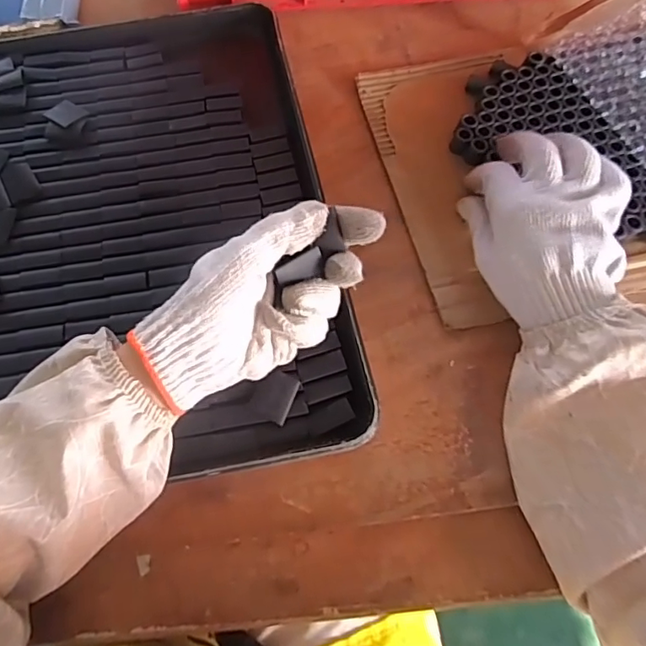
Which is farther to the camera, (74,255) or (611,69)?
(611,69)

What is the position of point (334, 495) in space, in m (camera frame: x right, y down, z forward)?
(0.003, 0.106, 0.369)

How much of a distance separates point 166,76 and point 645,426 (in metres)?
0.43

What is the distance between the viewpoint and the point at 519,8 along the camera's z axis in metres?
0.50

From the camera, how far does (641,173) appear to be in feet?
1.39

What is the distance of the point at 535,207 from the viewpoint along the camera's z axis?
1.145 feet

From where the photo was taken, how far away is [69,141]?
39.7cm

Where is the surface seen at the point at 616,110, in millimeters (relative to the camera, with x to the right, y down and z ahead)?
(228, -172, 425)

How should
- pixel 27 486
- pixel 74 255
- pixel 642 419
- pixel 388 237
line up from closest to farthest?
1. pixel 27 486
2. pixel 642 419
3. pixel 74 255
4. pixel 388 237

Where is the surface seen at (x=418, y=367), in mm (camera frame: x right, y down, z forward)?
(63, 26, 393)

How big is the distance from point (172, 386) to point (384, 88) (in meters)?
0.32

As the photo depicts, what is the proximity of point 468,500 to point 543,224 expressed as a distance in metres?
0.18

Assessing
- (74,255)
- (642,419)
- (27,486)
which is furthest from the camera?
(74,255)

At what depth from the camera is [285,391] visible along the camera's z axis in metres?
0.36

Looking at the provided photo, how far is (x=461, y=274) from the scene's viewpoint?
0.40 metres

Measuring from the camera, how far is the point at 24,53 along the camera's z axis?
1.360ft

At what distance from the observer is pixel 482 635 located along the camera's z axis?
41.87 inches

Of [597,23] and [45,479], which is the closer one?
[45,479]

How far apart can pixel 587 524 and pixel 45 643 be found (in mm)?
333

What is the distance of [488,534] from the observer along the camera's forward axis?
38.1 centimetres

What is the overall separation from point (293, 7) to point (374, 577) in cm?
48.1

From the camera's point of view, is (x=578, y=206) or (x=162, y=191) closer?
(x=578, y=206)

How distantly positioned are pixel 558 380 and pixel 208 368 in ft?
0.66
